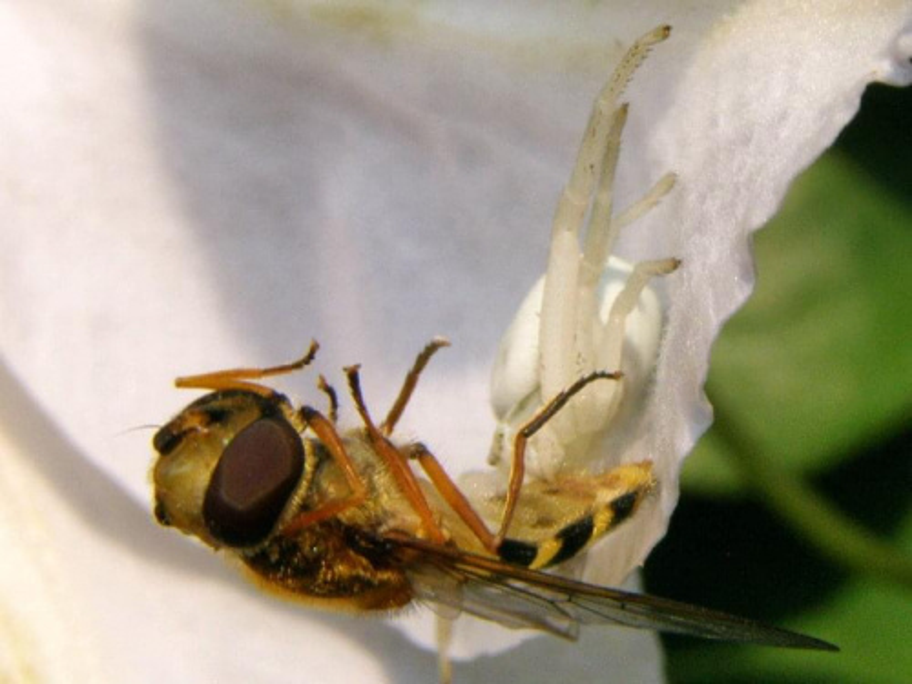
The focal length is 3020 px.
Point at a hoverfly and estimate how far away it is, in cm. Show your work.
Position in the image: (400, 515)
Endpoints: (154, 444), (832, 646)
Size in pixels = √((832 - 154)² + (646 - 444)²) = 707 px
Actual size ≈ 1.5 cm
Distance from the camera = focal length · actual size / size in pixels = 3020 · 1.5 / 707 = 6.4 cm
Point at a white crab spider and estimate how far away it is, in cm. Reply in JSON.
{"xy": [582, 303], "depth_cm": 6.6}
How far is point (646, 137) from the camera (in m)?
0.070
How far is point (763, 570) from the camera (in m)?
0.085
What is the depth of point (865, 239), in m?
0.086
